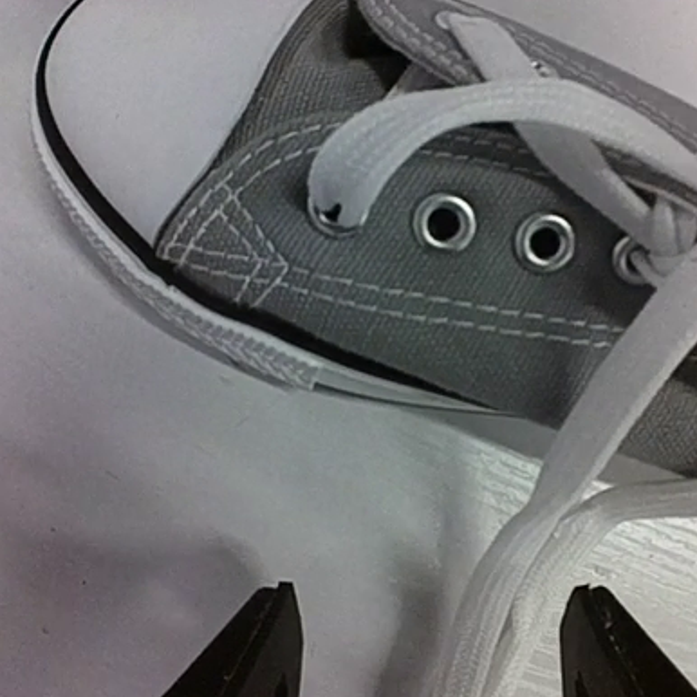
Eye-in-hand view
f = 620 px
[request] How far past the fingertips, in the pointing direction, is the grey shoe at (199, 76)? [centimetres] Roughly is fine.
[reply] 4
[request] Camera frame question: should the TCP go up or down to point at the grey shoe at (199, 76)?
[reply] up
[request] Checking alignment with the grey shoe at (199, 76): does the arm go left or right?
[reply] left
